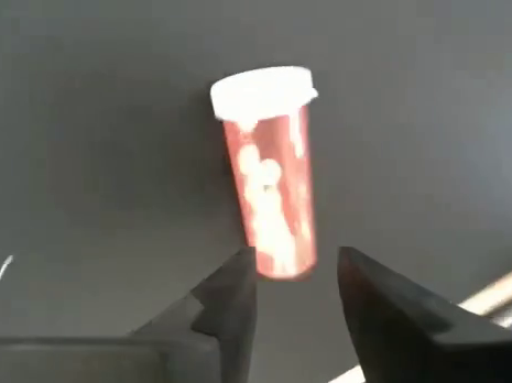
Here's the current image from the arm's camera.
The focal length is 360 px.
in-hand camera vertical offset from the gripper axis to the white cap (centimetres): up by 4.9
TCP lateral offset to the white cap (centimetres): left by 1.0
